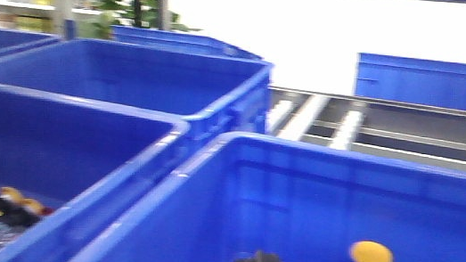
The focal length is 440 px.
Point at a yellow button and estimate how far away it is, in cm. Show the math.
Location: (371, 256)
Opposite edges: (351, 256), (392, 256)
Span in the image = 392 - 351 = 41 px
Real span: about 3.8 cm
Distance from the camera = focal length * real span / span in the image = 440 * 3.8 / 41 = 40.8 cm
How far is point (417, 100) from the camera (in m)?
1.095
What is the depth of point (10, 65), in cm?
73.3
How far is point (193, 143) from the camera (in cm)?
50.5
